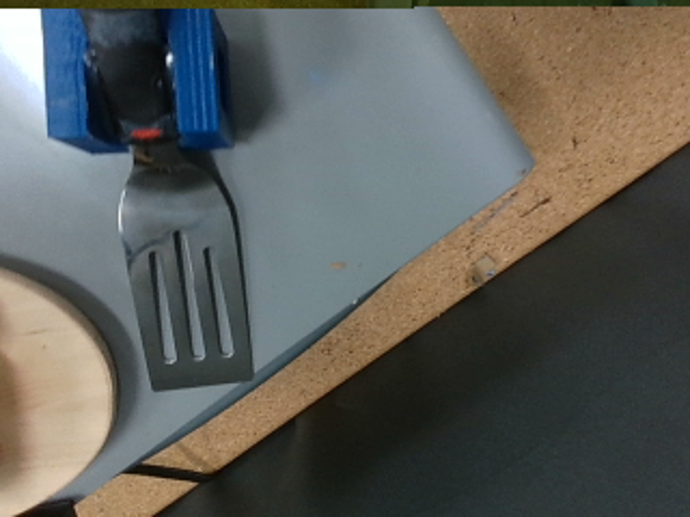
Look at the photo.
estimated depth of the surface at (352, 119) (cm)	25.0
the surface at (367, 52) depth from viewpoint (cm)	24.3
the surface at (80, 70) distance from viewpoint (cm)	19.4
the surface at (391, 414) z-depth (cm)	48.4
